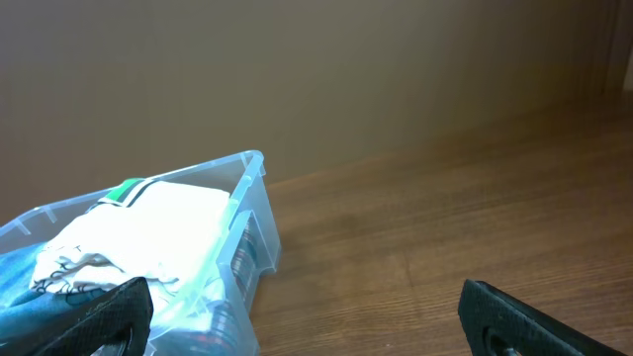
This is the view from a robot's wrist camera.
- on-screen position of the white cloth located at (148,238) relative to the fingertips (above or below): above
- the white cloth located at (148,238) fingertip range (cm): 24.1
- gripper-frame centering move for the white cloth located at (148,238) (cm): 14.8 left and 9.8 down
